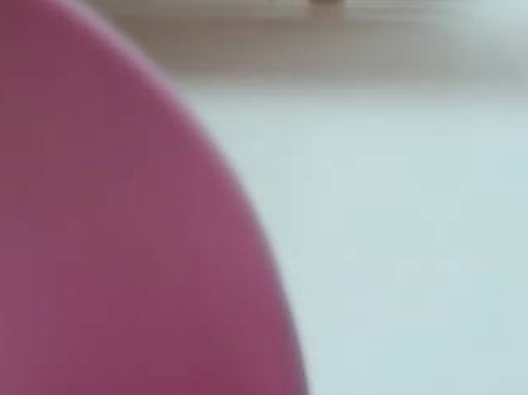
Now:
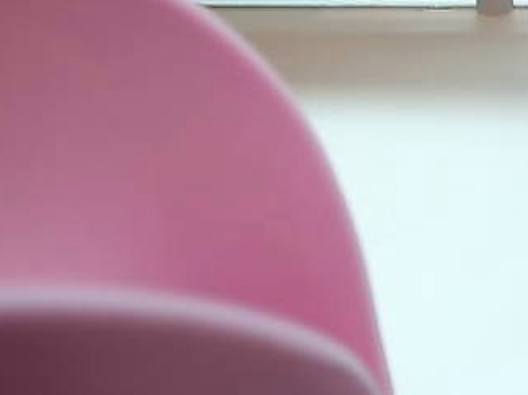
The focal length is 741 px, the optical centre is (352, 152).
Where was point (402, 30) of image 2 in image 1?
[236, 16]
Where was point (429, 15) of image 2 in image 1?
[263, 2]
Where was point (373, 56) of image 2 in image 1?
[204, 41]
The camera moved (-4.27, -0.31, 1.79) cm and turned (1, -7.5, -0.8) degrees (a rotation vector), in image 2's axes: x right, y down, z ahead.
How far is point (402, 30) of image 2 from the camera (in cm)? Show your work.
Match in image 1: (236, 16)
Lens distortion: small
With the camera's turn undone = (236, 16) rotated by (-1, 7.5, 0.8) degrees = (336, 30)
Disparity in x = 336 - 402 = -66 px
Pixels from centre = 336 - 352 = -16 px
Depth = (focal length * move right - pixels from centre * move ahead) / disparity = (741 * (-4.27) - (-16) * 1.79) / (-66) = (-3164.07 - (-28.64)) / (-66) = -3135.43 / (-66) = 47.5 cm
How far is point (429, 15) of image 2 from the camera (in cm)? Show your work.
Match in image 1: (263, 2)
Lens distortion: small
With the camera's turn undone = (263, 2) rotated by (-1, 7.5, 0.8) degrees = (363, 16)
Disparity in x = 363 - 429 = -66 px
Pixels from centre = 363 - 352 = 11 px
Depth = (focal length * move right - pixels from centre * move ahead) / disparity = (741 * (-4.27) - 11 * 1.79) / (-66) = (-3164.07 - 19.69) / (-66) = -3183.76 / (-66) = 48.2 cm
